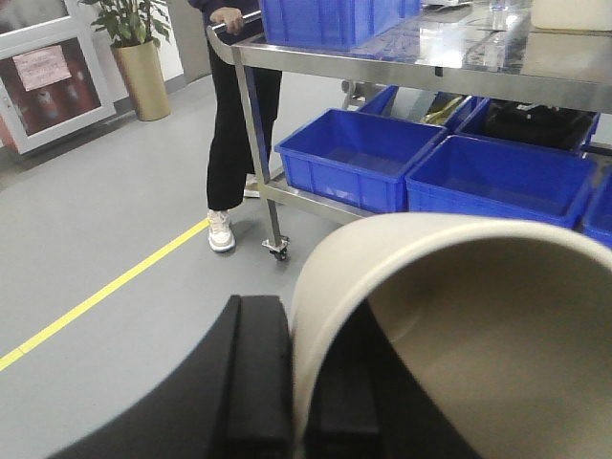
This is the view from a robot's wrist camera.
How far from the camera would you say the point at (433, 318) is? 6.4 inches
What distance is the point at (582, 336) from the camera at? 4.6 inches
How far apart, point to point, are the point at (236, 416) and the point at (433, 318)? 4.1 inches
